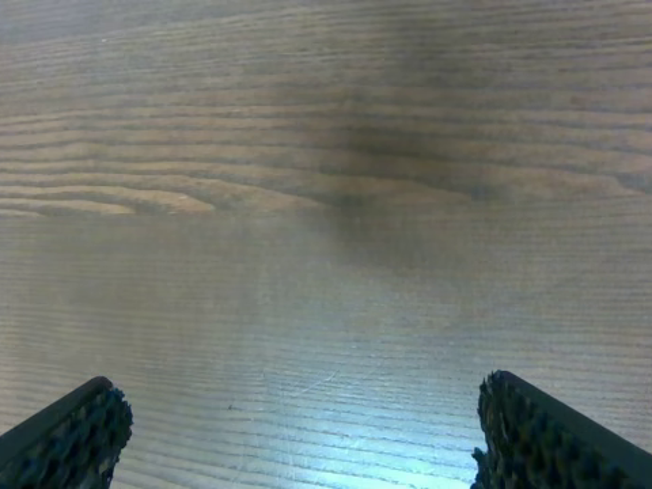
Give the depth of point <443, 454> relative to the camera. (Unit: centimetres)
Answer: 24.8 cm
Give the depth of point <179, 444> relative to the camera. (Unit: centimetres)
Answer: 27.2 cm
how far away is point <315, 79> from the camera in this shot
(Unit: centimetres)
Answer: 29.1 cm
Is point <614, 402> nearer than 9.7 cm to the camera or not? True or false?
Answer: false
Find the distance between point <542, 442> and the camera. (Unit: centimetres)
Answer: 7.5 cm
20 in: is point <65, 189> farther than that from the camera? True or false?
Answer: false
